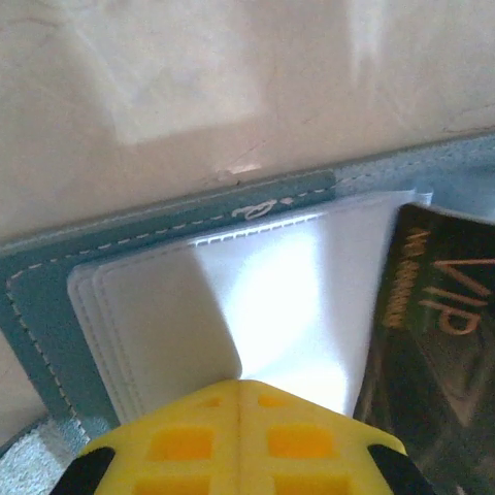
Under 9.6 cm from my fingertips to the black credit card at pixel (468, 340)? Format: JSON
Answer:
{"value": true}
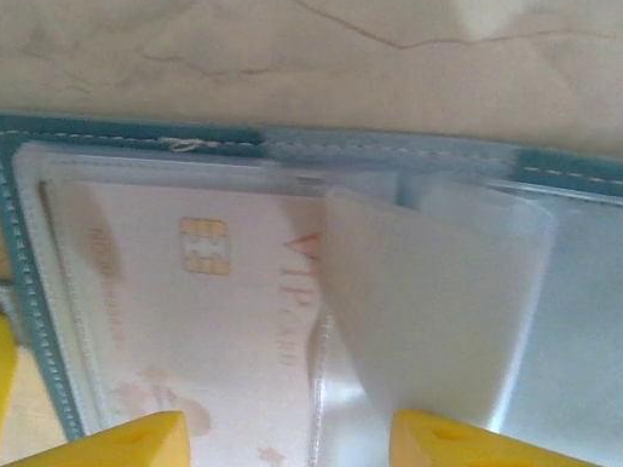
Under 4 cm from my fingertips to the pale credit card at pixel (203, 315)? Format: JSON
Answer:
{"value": true}
